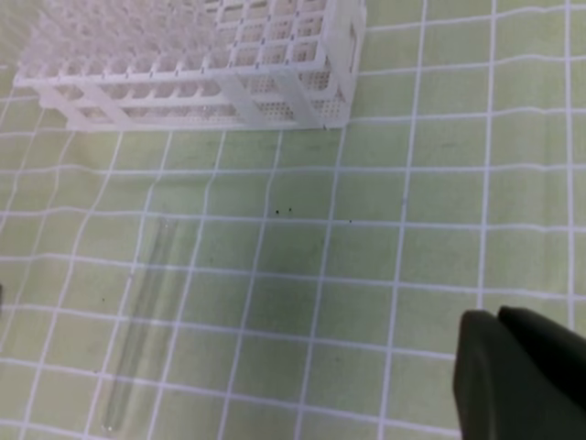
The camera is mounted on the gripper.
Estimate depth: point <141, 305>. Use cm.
roughly 39 centimeters
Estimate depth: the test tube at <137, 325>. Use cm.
roughly 38 centimeters
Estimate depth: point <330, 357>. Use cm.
roughly 33 centimeters
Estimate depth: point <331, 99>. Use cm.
roughly 37 centimeters
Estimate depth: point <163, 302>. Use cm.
roughly 38 centimeters
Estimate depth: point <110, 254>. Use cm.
roughly 41 centimeters
